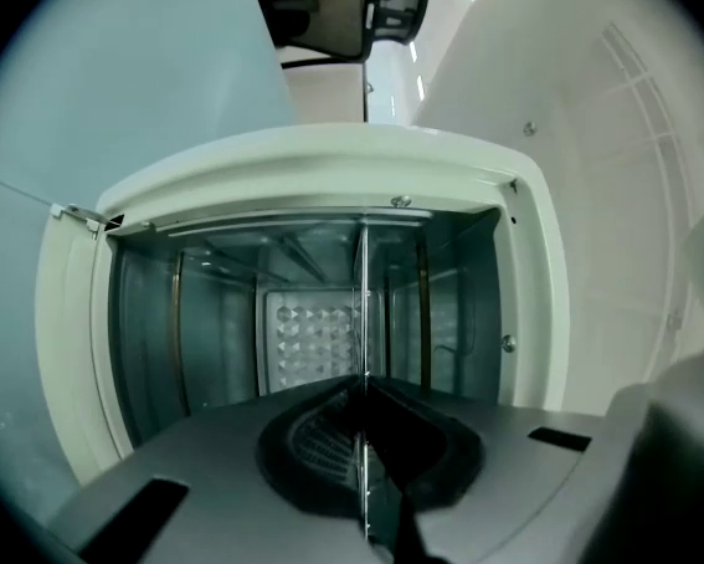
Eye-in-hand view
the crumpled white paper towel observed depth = Not in the image.
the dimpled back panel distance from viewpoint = 30 cm.
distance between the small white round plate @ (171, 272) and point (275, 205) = Small white round plate not found.
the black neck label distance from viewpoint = Not in frame.
